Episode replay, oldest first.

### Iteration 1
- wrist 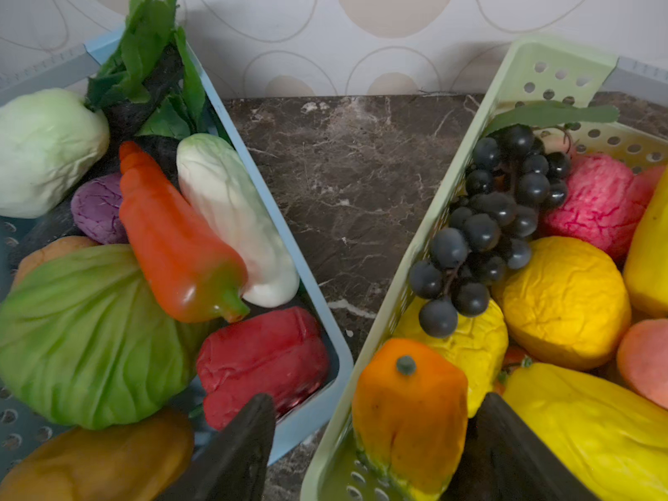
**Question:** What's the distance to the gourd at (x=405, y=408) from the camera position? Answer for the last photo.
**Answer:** 9.3cm


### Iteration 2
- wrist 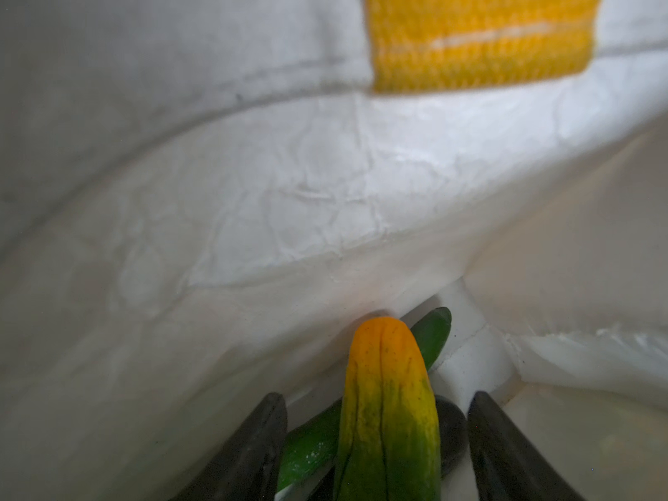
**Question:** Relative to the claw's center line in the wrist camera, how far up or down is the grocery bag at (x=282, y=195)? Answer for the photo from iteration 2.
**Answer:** 7.3cm up

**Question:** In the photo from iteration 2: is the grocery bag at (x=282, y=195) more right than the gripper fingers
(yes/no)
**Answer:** no

